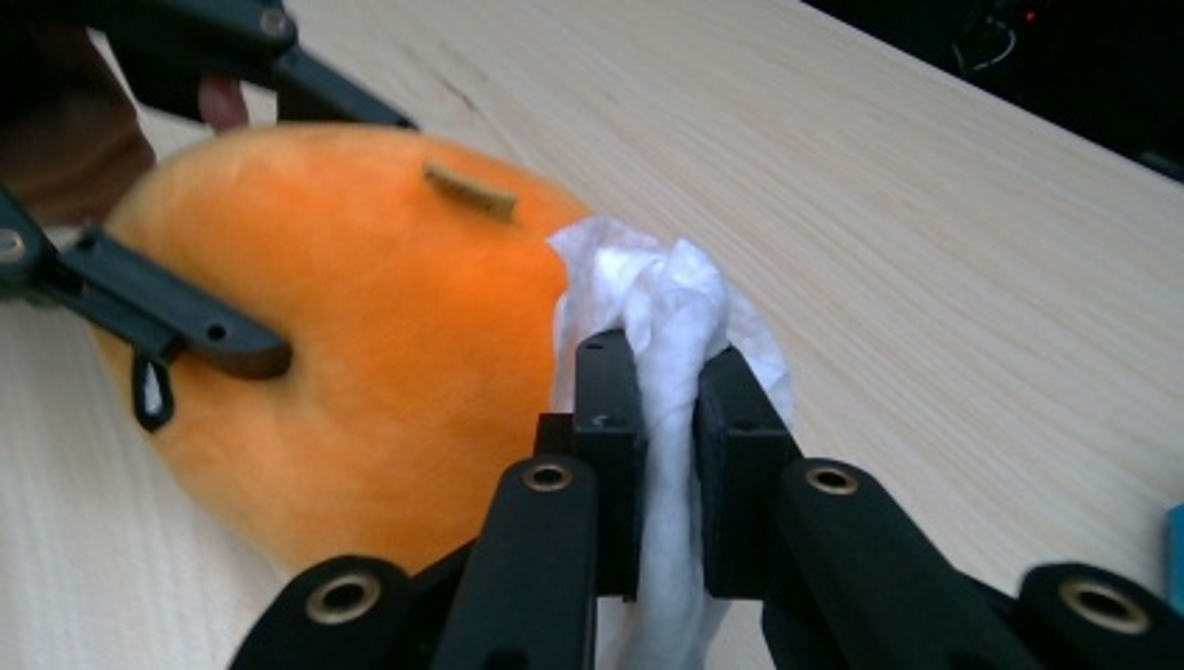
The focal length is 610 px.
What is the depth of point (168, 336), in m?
0.113
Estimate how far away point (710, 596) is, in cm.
8.4
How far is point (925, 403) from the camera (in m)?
0.239
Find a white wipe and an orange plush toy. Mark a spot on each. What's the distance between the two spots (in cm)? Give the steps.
White wipe: pixel (646, 286), depth: about 10.4 cm
Orange plush toy: pixel (358, 230), depth: about 11.8 cm
Offset in the image plane: about 5.6 cm
Depth offset = 11.8 - 10.4 = 1.4 cm
Distance = sqrt(offset in the image plane^2 + depth offset^2) = sqrt(5.6^2 + 1.4^2) = 5.8 cm
